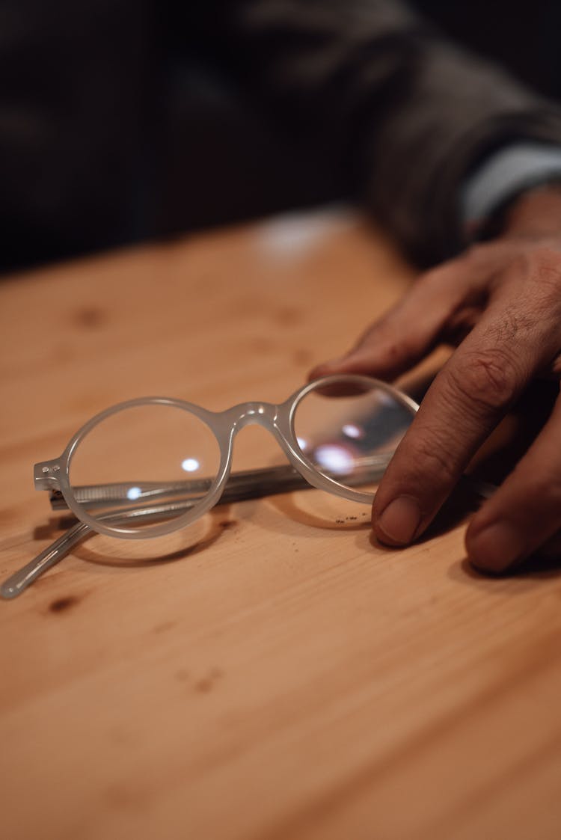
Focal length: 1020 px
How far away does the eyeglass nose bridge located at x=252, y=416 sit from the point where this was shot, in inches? 12.3
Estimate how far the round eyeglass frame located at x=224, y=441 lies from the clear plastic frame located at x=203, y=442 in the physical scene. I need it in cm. 2.3
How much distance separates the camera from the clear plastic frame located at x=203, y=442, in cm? 32.9
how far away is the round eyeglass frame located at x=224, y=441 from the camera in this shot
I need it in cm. 30.7
